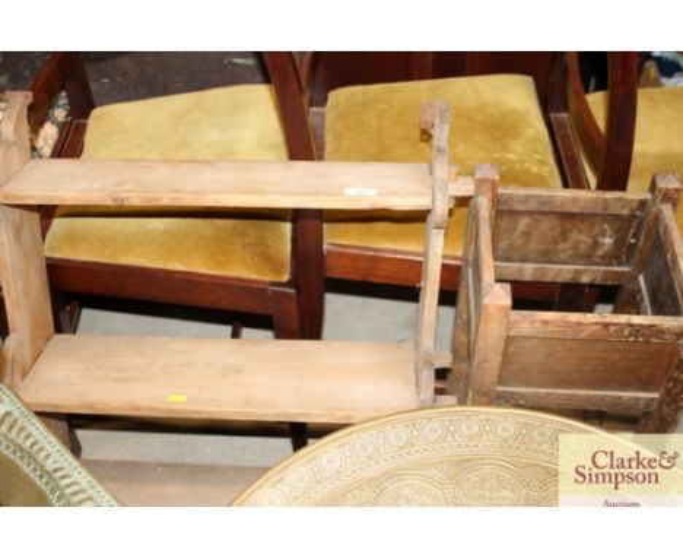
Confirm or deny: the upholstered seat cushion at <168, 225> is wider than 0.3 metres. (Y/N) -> Y
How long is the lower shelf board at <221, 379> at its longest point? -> Approx. 0.65 metres
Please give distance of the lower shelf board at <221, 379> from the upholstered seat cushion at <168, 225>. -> Approx. 0.33 metres
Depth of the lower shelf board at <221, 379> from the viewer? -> Approx. 1.88 metres
